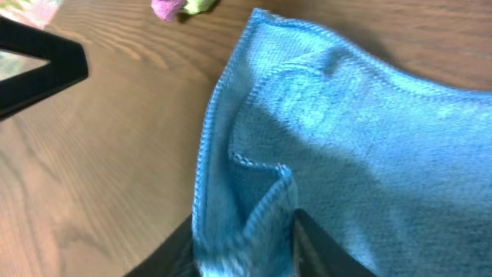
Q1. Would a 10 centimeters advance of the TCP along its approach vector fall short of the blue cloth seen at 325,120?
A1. No

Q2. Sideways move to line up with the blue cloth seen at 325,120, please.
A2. Roughly 0.049 meters to the right for the blue cloth seen at 325,120.

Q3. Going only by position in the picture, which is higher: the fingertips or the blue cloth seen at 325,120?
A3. The blue cloth seen at 325,120 is higher in the picture.

